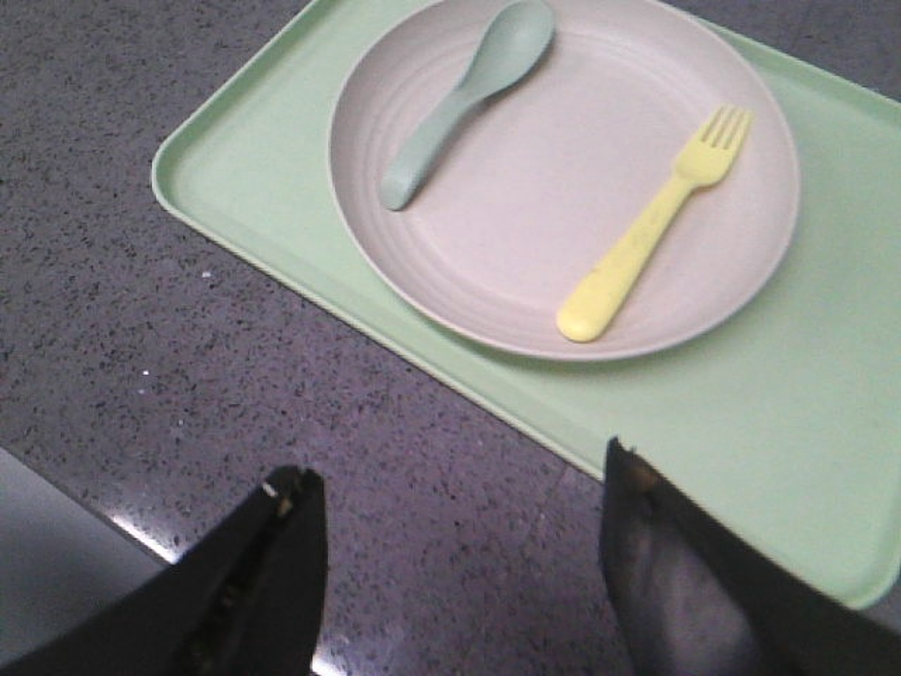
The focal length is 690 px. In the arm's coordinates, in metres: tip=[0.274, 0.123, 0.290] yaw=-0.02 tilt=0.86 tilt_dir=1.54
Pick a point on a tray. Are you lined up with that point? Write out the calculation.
Tray: pixel (767, 416)
Spot straight below the gripper: (462, 620)
Error right in the picture ≈ 0.134 m
Error up in the picture ≈ 0.079 m
Picture right, in the arm's axes = (cos(yaw), sin(yaw)) = (cos(-0.02), sin(-0.02)) = (1.000, -0.020)
Picture up, in the arm's axes = (-sin(yaw), cos(yaw)) = (0.020, 1.000)
Move = error right × picture right + error up × picture up = 0.134 × (1.000, -0.020) + 0.079 × (0.020, 1.000) = (0.136, 0.076) m
Goal = tip + move = (0.274, 0.123) + (0.136, 0.076) = (0.410, 0.199) m
Length of the move = √(0.136² + 0.076²) = 0.156 m
Lined up (within 0.02 m)? 0.156 ≥ 0.02, so no
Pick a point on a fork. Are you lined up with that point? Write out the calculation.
Fork: pixel (701, 165)
Spot straight below the gripper: (462, 620)
Error right in the picture ≈ 0.127 m
Error up in the picture ≈ 0.209 m
Picture right, in the arm's axes = (cos(yaw), sin(yaw)) = (cos(-0.02), sin(-0.02)) = (1.000, -0.020)
Picture up, in the arm's axes = (-sin(yaw), cos(yaw)) = (0.020, 1.000)
Move = error right × picture right + error up × picture up = 0.127 × (1.000, -0.020) + 0.209 × (0.020, 1.000) = (0.131, 0.206) m
Goal = tip + move = (0.274, 0.123) + (0.131, 0.206) = (0.405, 0.329) m
Length of the move = √(0.131² + 0.206²) = 0.244 m
Lined up (within 0.02 m)? 0.244 ≥ 0.02, so no
